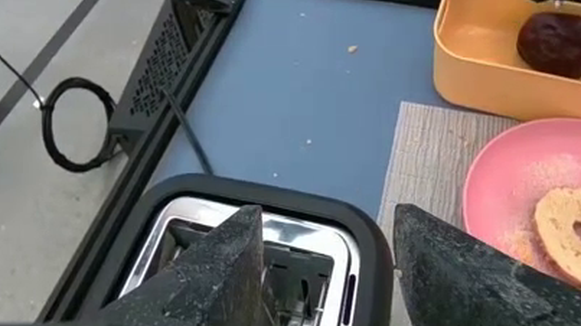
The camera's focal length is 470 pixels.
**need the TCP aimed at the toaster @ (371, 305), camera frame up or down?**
down

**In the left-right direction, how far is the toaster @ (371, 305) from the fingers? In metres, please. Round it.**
right: 0.02 m

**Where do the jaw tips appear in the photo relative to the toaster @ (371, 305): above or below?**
above

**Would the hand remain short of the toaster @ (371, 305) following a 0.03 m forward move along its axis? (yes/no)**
yes

